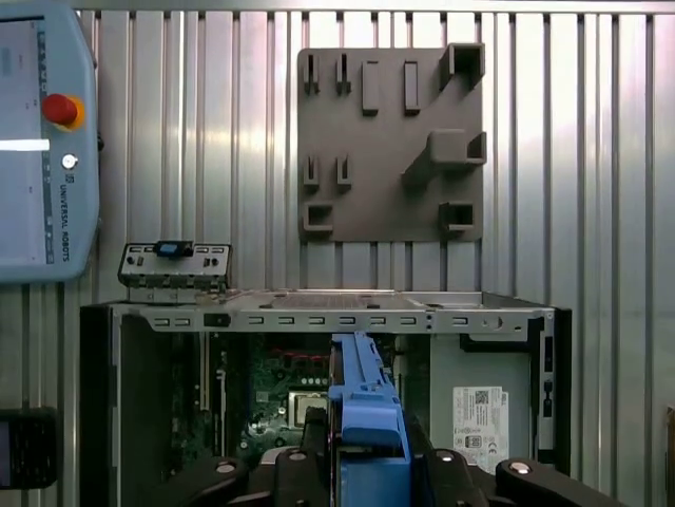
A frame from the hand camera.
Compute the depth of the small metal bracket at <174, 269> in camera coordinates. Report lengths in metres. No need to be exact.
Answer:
0.34 metres
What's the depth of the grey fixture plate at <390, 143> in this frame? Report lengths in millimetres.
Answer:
464 millimetres
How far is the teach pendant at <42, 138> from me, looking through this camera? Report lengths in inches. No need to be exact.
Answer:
17 inches
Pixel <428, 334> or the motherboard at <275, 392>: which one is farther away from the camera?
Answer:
the motherboard at <275, 392>
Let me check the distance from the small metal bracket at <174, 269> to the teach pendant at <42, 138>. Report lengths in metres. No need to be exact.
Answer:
0.24 metres
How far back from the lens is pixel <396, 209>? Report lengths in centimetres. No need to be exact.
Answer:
47 centimetres
